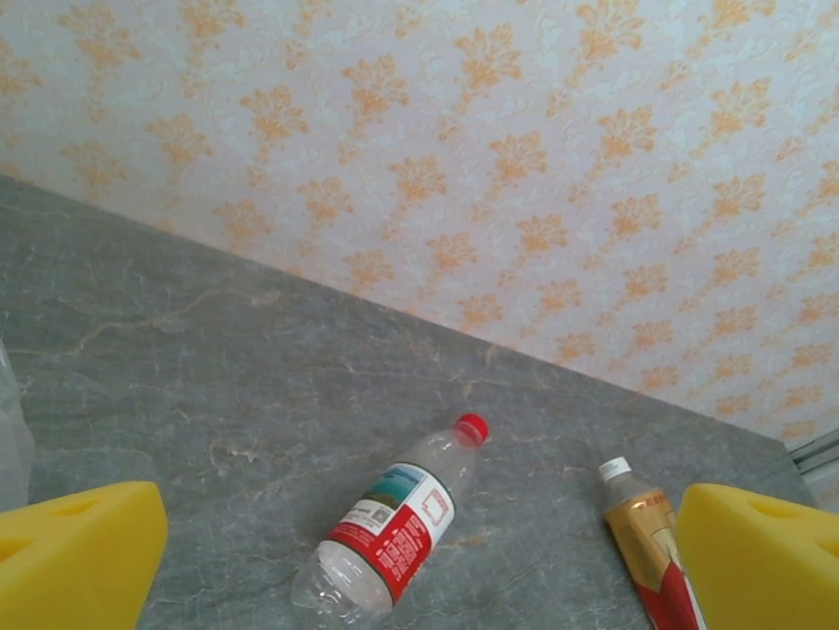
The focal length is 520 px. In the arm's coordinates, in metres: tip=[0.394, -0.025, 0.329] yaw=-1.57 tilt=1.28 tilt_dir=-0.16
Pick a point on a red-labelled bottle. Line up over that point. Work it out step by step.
Red-labelled bottle: at (393, 532)
Spot straight below the gripper: below the picture
Error right in the picture ~ 0.112 m
Error up in the picture ~ 0.108 m
Picture right, in the arm's axes = (cos(yaw), sin(yaw)) = (cos(-1.57), sin(-1.57)) = (0.001, -1.000)
Picture up, in the arm's axes = (-sin(yaw), cos(yaw)) = (1.000, 0.001)
Move = error right * picture right + error up * picture up = 0.112 * (0.001, -1.000) + 0.108 * (1.000, 0.001) = (0.108, -0.112) m
Target = tip + move = (0.394, -0.025) + (0.108, -0.112) = (0.502, -0.137) m
Distance to move = sqrt(0.108**2 + (-0.112)**2) = 0.156 m
Lined up before moving (within 0.02 m)? 0.156 >= 0.02, so no
